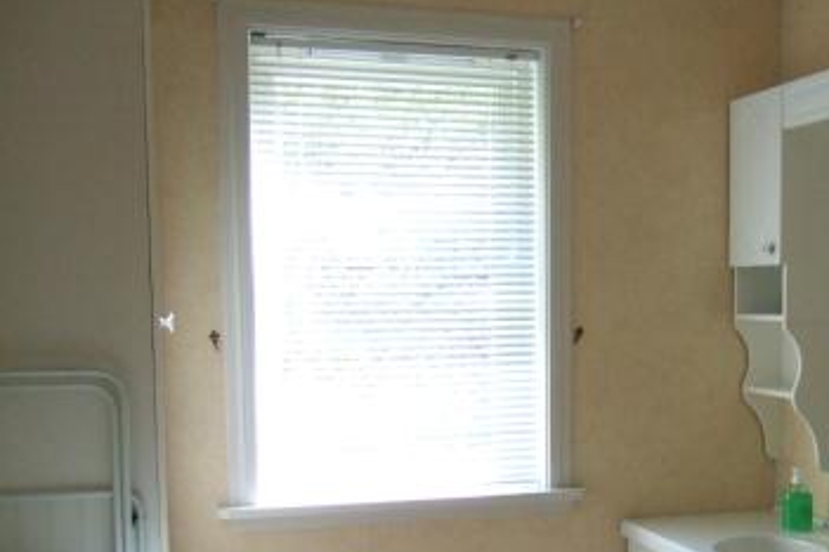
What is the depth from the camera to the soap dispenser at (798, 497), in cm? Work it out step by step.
Edges: (796, 468), (796, 533)
Physical size parallel to the image plane: about 17.8 cm
Size in pixels = 533 - 468 = 65 px
Focal length: about 1290 px
Distance = focal length * physical size / size in pixels = 1290 * 17.8 / 65 = 353.3 cm
